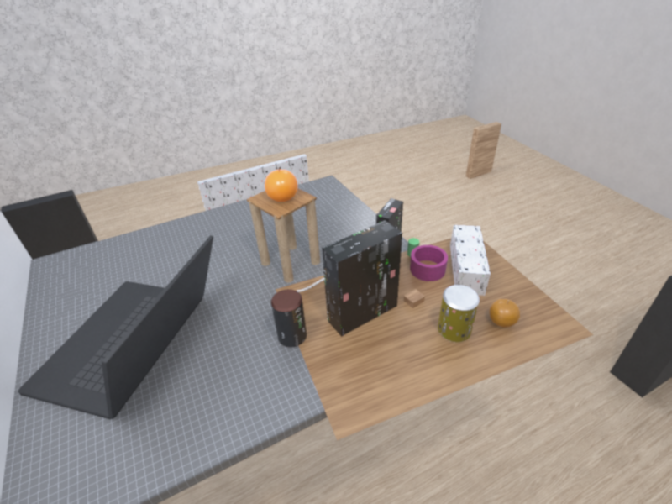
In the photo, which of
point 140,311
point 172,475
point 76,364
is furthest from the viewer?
point 140,311

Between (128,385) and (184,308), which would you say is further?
(184,308)

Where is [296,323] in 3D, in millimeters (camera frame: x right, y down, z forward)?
(-84, 151, 858)

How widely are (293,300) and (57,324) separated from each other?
609mm

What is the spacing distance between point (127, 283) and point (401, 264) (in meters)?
0.73

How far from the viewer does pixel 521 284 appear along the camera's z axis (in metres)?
1.03

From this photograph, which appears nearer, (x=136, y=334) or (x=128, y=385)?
(x=136, y=334)

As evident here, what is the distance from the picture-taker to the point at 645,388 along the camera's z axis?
1.73 metres

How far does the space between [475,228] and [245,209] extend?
28.93 inches

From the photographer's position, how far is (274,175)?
0.95 m

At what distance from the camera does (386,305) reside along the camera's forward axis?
958mm

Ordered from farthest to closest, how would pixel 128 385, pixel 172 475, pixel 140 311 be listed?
pixel 140 311
pixel 128 385
pixel 172 475

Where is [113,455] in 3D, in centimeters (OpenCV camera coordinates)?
(-39.8, 36.5, 72.9)

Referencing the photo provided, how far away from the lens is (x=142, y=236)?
49.89 inches

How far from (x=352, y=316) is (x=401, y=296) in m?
0.17

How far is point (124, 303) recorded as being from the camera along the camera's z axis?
101.8 cm

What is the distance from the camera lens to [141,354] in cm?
77.8

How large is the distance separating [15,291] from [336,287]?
0.82m

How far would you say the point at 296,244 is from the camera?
117.9 centimetres

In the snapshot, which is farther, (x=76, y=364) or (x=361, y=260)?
(x=76, y=364)

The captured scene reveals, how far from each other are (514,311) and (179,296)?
2.354 ft

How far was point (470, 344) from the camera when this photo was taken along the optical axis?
88.8 centimetres

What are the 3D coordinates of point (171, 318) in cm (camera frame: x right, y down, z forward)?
(-34.8, 14.1, 86.3)
